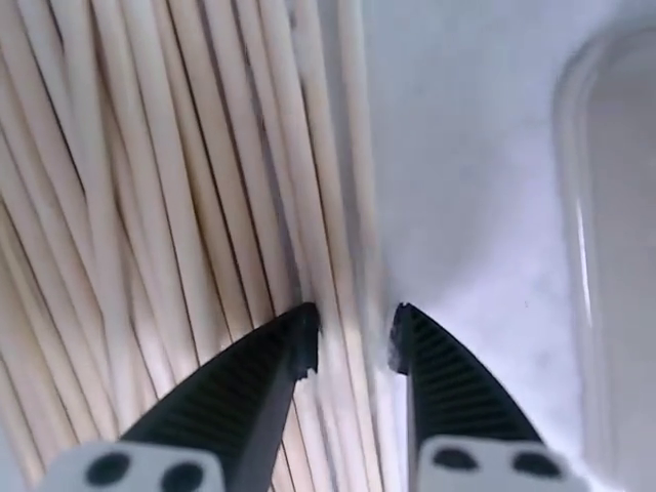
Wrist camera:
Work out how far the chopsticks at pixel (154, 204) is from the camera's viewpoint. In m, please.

The range from the camera to the chopsticks at pixel (154, 204) is 0.115 metres.

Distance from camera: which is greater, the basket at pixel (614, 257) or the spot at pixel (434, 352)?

Of the two, the basket at pixel (614, 257) and the spot at pixel (434, 352), the farther is the basket at pixel (614, 257).

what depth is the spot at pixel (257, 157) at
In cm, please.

Along the camera's viewing axis, the spot at pixel (257, 157) is 12.0 centimetres out.

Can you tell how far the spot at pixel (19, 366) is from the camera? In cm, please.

The spot at pixel (19, 366) has a depth from the camera of 12.4 centimetres.

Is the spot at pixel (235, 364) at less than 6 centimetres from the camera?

No.

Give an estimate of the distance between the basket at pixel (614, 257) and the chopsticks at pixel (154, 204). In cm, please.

Going straight from the basket at pixel (614, 257) to the chopsticks at pixel (154, 204) covers 13.8 centimetres.

